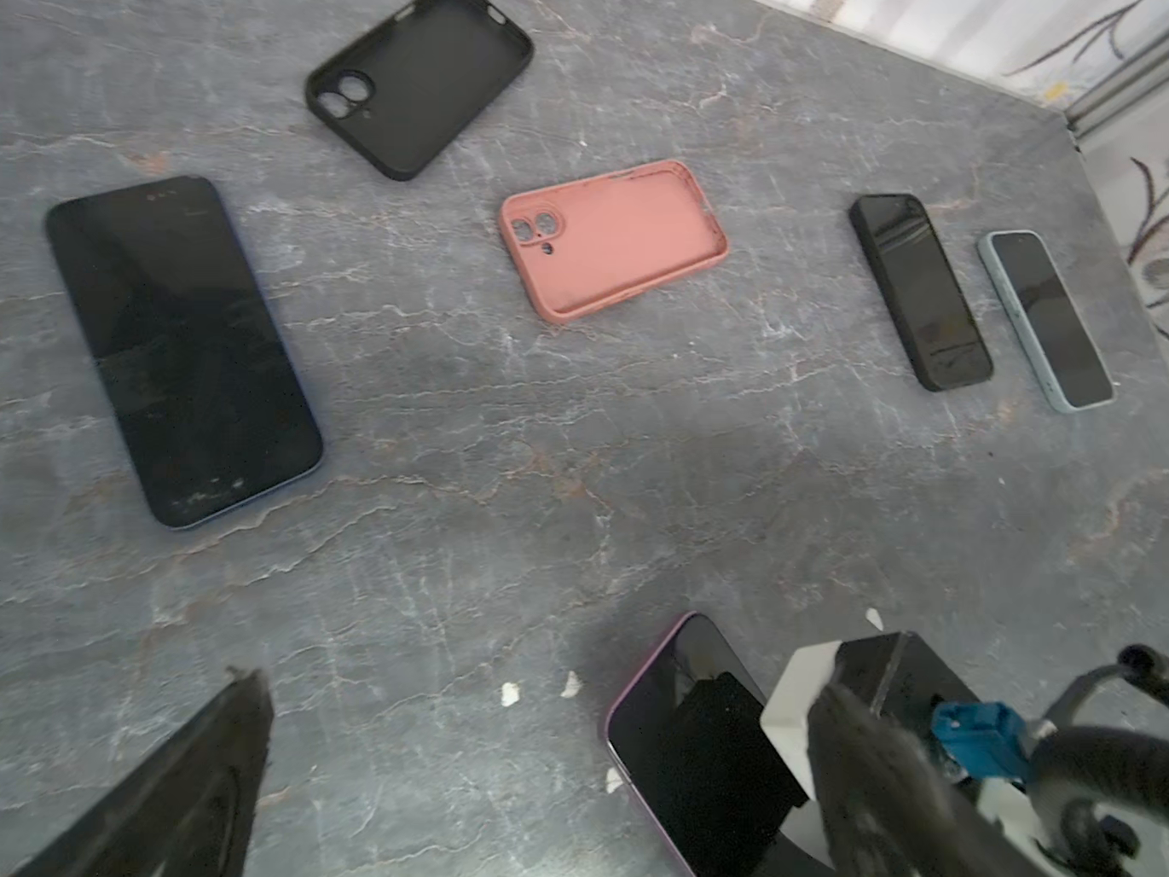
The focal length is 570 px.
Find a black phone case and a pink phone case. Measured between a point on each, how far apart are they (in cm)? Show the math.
Black phone case: pixel (438, 60), depth ≈ 35.6 cm
Pink phone case: pixel (609, 234), depth ≈ 35.5 cm
Gap in the image plane ≈ 14.7 cm
Depth gap = 35.6 - 35.5 = 0.1 cm
Total distance = √(gap in the image plane² + depth gap²) = √(14.7² + 0.1²) = 14.7 cm
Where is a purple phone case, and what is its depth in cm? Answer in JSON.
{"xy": [666, 639], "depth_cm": 27.8}
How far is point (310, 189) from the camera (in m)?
0.301
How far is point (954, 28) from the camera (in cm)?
59.0
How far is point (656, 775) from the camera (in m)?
0.240
